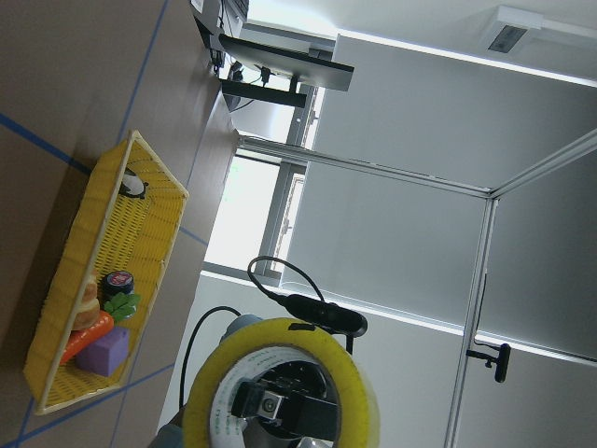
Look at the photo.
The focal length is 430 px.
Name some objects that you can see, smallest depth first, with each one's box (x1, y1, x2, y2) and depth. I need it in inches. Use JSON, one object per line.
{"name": "brown toy bread", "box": [72, 270, 100, 330], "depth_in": 24.3}
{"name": "orange toy carrot", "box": [60, 311, 115, 365], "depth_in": 25.5}
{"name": "black and white object", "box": [118, 168, 148, 199], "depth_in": 27.3}
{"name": "purple block", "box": [76, 327, 129, 377], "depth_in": 27.8}
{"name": "yellow plastic basket", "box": [24, 131, 188, 414], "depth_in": 29.1}
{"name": "black round container", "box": [102, 271, 134, 301], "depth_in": 29.3}
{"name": "black monitor", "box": [218, 34, 354, 91], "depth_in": 41.7}

